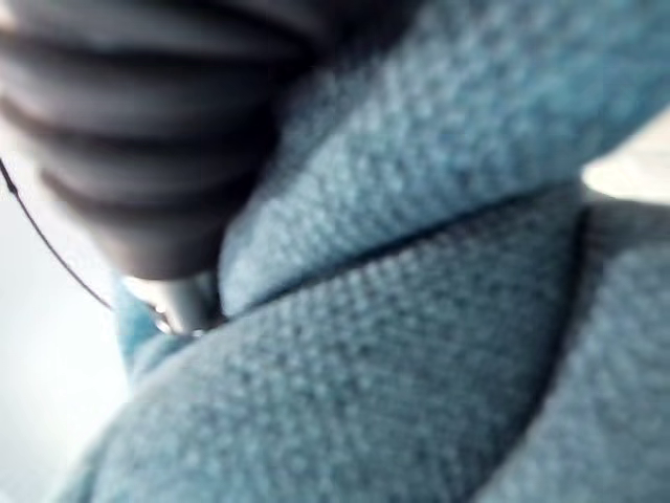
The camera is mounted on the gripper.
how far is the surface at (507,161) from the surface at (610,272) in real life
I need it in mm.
distance from the surface at (610,272) to the surface at (507,161) is roughly 25 millimeters
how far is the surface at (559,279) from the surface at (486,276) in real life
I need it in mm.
distance from the surface at (486,276) to the surface at (559,279) is roughly 14 millimeters
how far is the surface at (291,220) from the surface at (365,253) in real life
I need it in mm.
distance from the surface at (365,253) to the surface at (291,220) is roughly 17 millimeters
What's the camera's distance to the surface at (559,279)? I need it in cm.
The distance from the camera to the surface at (559,279) is 5.8 centimeters.
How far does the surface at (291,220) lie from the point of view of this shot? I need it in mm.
The camera sees the surface at (291,220) at a depth of 67 millimeters.
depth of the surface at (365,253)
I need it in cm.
Along the camera's viewing axis, the surface at (365,253) is 6.5 centimeters out.
